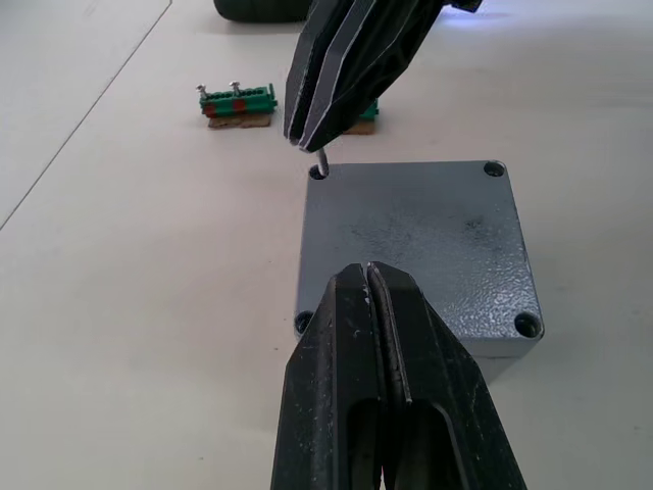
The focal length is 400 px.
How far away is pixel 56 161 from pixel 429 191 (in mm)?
250

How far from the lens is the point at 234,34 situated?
31.8cm

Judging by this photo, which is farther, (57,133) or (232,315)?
(57,133)

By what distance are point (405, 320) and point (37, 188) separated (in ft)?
0.909

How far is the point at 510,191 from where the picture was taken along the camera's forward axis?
14.7 cm

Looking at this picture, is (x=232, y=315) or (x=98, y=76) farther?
(x=98, y=76)

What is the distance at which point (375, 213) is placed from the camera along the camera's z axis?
0.143m

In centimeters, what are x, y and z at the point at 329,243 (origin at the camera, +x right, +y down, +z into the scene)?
(0.0, 0.0, 13.8)

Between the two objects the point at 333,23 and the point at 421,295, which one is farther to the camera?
the point at 333,23

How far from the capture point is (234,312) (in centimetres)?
19.4

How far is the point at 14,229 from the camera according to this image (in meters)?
0.239

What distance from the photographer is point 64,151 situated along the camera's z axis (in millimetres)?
269

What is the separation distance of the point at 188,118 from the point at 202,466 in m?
0.212

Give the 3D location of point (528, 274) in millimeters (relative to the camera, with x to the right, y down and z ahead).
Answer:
(64, 10, 128)

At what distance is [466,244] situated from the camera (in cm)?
13.6

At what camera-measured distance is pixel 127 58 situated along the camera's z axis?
1.053 feet

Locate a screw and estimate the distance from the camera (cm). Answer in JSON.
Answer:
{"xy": [321, 163], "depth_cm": 14.9}
